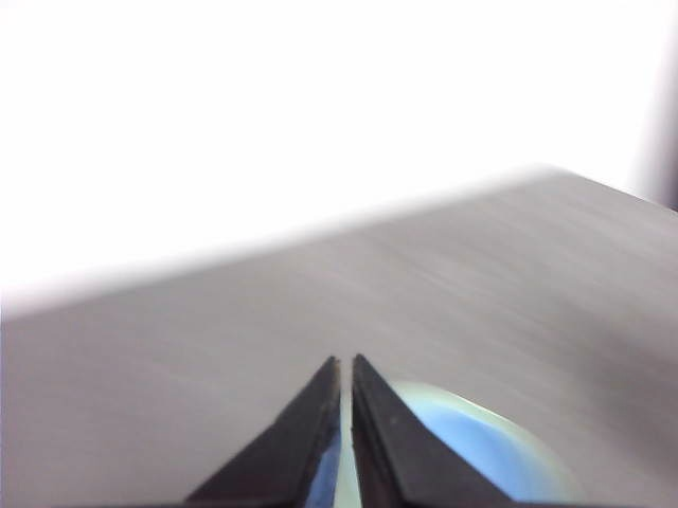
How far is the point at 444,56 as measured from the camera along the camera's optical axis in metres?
0.828

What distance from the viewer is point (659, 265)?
800mm

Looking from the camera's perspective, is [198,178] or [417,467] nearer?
[417,467]

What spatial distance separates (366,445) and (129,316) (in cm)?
62.4

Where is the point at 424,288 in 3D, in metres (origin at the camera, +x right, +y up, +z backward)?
(0.116, -0.051, -0.719)

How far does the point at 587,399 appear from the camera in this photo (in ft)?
1.789

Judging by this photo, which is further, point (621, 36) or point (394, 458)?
point (621, 36)

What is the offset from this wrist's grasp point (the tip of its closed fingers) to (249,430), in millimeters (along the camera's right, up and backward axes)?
(-100, -150, -368)

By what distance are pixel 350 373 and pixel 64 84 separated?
47.0 centimetres

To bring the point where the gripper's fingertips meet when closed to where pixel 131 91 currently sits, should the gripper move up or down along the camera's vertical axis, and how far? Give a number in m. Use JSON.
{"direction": "up", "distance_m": 0.232}

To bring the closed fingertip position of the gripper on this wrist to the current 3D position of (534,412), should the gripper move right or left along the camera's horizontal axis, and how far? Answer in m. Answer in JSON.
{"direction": "right", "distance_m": 0.203}

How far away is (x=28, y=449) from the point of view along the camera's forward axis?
0.462m

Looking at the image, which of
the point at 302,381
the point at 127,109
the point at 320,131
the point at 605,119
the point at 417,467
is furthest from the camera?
the point at 605,119

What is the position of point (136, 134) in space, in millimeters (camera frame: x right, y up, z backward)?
(-273, 155, -626)

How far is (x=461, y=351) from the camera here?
1.987 ft

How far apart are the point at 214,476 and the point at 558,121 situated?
1053 mm

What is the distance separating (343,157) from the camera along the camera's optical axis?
816 millimetres

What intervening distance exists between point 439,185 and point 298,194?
0.311 meters

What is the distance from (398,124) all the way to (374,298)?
33.5cm

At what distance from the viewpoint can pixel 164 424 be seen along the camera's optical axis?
49.4 centimetres

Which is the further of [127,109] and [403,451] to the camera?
[127,109]

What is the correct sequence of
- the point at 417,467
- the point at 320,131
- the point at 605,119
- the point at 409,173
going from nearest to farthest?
1. the point at 417,467
2. the point at 320,131
3. the point at 409,173
4. the point at 605,119

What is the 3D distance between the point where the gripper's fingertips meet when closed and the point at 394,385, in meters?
0.449

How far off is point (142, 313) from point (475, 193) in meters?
0.687

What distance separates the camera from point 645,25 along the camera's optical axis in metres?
0.900

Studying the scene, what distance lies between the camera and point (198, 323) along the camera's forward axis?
24.99 inches

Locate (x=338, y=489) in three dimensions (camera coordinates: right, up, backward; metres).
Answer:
(-0.007, -0.207, -0.426)
